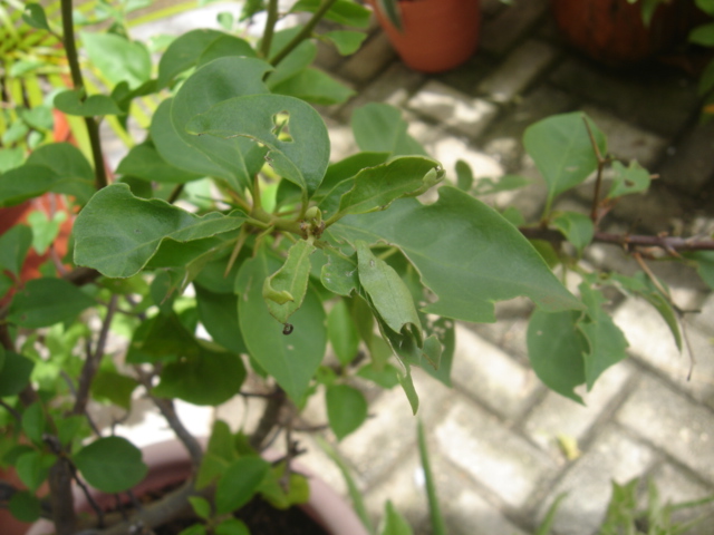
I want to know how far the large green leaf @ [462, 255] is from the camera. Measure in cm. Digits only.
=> 37.2
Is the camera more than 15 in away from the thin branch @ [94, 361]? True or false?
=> True
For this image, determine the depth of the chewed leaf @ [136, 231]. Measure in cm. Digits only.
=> 35.5
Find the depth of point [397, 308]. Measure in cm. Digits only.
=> 33.5
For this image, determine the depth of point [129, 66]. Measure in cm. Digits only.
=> 53.7
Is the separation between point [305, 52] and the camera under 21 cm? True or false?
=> False
